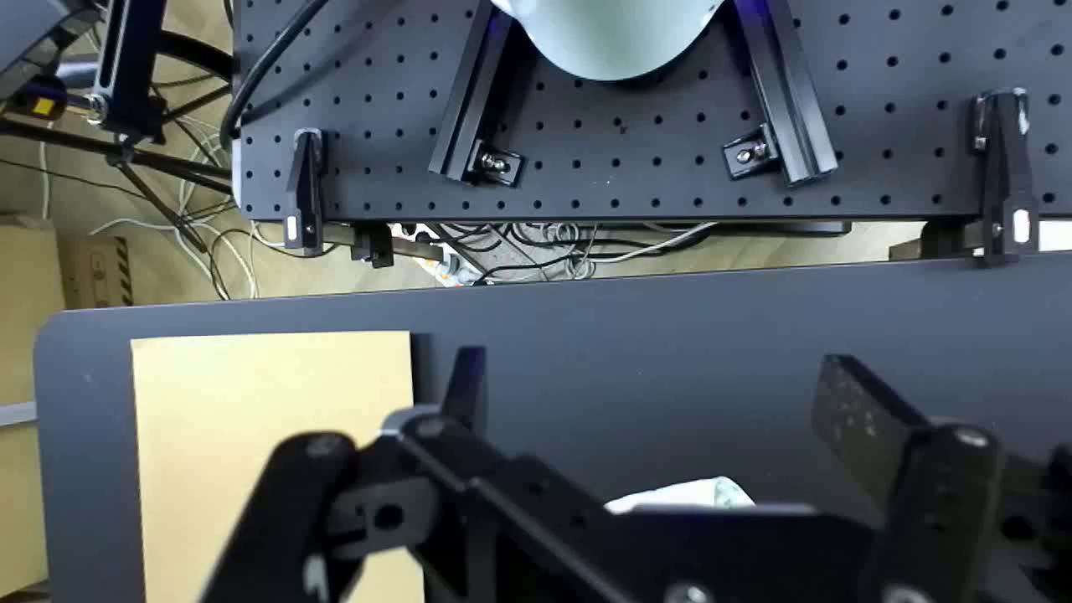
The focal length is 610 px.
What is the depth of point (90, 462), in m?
0.676
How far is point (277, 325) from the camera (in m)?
0.598
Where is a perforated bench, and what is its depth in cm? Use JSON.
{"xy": [619, 160], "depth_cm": 48.5}
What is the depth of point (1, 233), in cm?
179.2
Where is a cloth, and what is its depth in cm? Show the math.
Pixel: (669, 496)
Opposite edges: (621, 497), (743, 490)
Span in the image = sqrt((743 - 621)**2 + (497 - 490)**2) = 122 px
Real span ~ 9.1 cm
Depth = focal length * real span / span in the image = 610 * 9.1 / 122 = 45.5 cm
